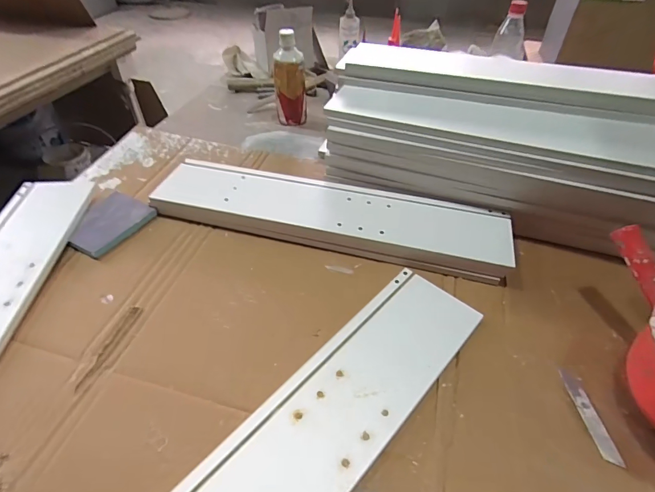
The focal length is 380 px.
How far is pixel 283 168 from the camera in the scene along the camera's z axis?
0.767 m

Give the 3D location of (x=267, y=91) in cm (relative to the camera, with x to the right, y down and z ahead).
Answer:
(-15.9, -40.7, 101.0)

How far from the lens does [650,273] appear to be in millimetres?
442

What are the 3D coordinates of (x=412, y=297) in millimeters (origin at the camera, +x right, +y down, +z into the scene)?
(112, 68, 506)

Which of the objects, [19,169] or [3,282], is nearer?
[3,282]

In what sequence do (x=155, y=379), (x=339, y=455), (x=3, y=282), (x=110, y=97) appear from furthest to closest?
(x=110, y=97) > (x=3, y=282) > (x=155, y=379) > (x=339, y=455)

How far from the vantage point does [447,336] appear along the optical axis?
469 millimetres

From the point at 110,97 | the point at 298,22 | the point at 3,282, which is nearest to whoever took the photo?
the point at 3,282

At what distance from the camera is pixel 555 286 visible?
54.8 cm

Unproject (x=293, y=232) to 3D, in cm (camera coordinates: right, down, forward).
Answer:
(-5.2, -2.2, 59.6)

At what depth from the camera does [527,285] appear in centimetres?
55.0

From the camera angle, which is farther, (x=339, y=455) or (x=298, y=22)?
(x=298, y=22)

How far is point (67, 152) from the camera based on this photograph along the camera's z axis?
1.678 meters

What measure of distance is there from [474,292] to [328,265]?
209 mm

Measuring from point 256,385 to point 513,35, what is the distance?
0.904 meters

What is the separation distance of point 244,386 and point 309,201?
30.9 cm

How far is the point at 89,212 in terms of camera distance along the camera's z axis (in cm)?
62.3

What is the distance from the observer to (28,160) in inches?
66.31

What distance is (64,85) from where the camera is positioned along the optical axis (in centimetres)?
125.4

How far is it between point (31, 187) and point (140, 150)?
0.676ft

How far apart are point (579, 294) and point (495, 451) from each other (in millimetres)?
273

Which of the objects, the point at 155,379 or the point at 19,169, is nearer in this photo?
the point at 155,379

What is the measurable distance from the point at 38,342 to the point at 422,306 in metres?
0.481
